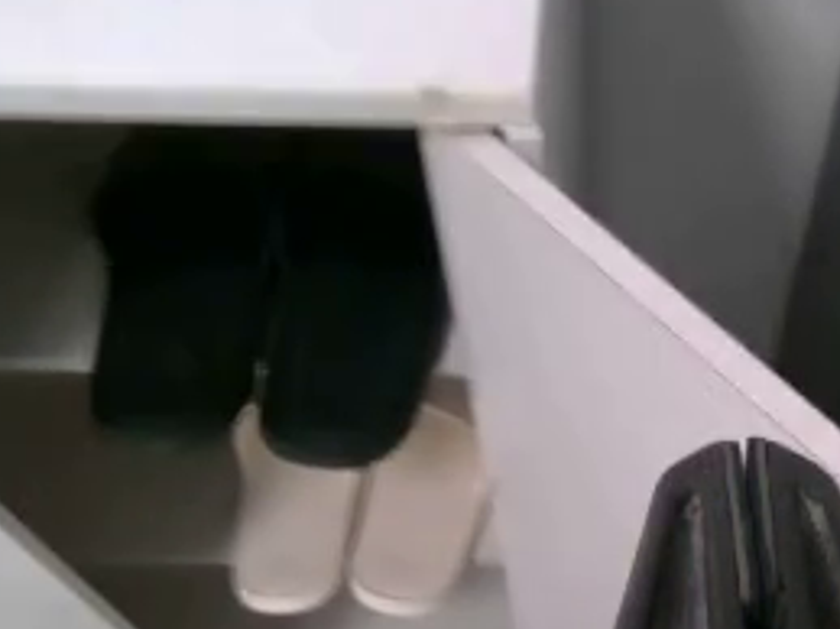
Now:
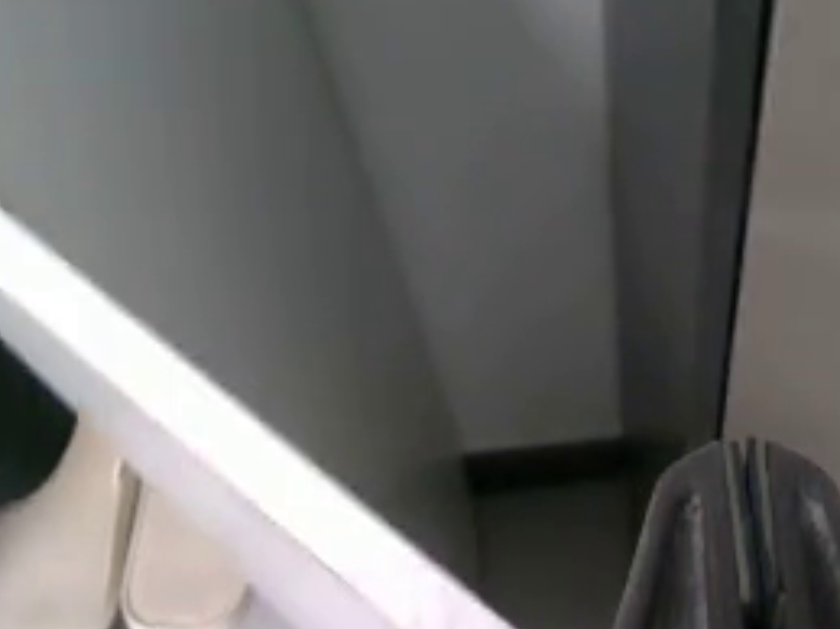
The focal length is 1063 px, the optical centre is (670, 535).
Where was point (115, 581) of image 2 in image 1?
[345, 554]
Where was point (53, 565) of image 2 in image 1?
[292, 534]
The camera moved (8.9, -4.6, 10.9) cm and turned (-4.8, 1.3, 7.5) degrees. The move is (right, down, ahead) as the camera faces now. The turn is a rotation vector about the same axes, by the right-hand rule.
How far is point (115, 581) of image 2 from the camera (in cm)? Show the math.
Same point in image 1: (345, 554)
Lens distortion: small
With the camera's turn undone = (345, 554) rotated by (4.8, -1.3, -7.5) degrees = (318, 509)
Disparity in x = 318 − 115 = 203 px
Pixels from centre = 318 − 670 = -352 px
Depth = (focal length × move right − pixels from centre × move ahead) ÷ disparity = (1063 × 8.9 − (-352) × 10.9) ÷ 203 = (9460.7 − (-3836.8)) ÷ 203 = 13297.5 ÷ 203 = 65.5 cm
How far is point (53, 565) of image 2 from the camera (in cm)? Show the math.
Same point in image 1: (292, 534)
Lens distortion: small
With the camera's turn undone = (292, 534) rotated by (4.8, -1.3, -7.5) degrees = (261, 496)
Disparity in x = 261 − 53 = 208 px
Pixels from centre = 261 − 670 = -409 px
Depth = (focal length × move right − pixels from centre × move ahead) ÷ disparity = (1063 × 8.9 − (-409) × 10.9) ÷ 208 = (9460.7 − (-4458.1)) ÷ 208 = 13918.8 ÷ 208 = 66.9 cm
